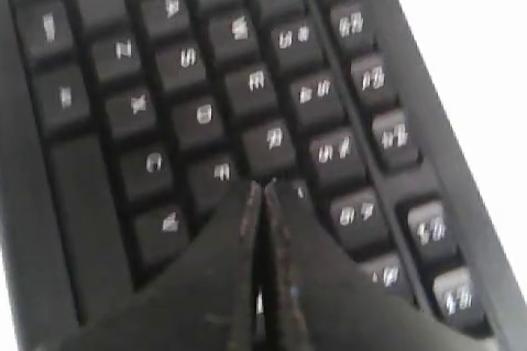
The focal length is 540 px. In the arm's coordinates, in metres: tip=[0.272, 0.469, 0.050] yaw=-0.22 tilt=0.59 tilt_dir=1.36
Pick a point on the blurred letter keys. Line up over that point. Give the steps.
Blurred letter keys: at (204, 117)
Where the gripper would land: (258, 241)
Offset right in the picture ≈ -0.018 m
Offset up in the picture ≈ 0.038 m
Picture right, in the arm's axes = (cos(yaw), sin(yaw)) = (cos(-0.22), sin(-0.22)) = (0.976, -0.218)
Picture up, in the arm's axes = (-sin(yaw), cos(yaw)) = (0.218, 0.976)
Move = offset right × picture right + offset up × picture up = -0.018 × (0.976, -0.218) + 0.038 × (0.218, 0.976) = (-0.009, 0.041) m
Target = tip + move = (0.272, 0.469) + (-0.009, 0.041) = (0.263, 0.510) m
Length of the move = √((-0.009)² + 0.041²) = 0.042 m
Lined up before the move (within 0.02 m)? 0.042 ≥ 0.02, so no
